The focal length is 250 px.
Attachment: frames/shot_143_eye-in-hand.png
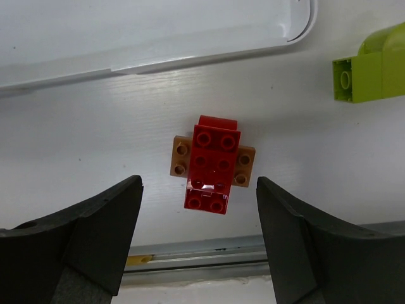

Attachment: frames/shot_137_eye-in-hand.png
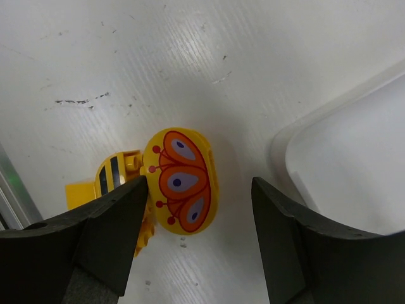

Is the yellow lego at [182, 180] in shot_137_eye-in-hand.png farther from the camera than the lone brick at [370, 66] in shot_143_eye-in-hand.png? nope
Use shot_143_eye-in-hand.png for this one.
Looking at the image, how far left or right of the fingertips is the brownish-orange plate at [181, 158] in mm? left 15 mm
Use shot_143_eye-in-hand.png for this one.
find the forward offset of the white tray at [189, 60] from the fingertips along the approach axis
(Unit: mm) 100 mm
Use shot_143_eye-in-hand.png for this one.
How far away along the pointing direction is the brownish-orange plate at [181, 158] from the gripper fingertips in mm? 39 mm
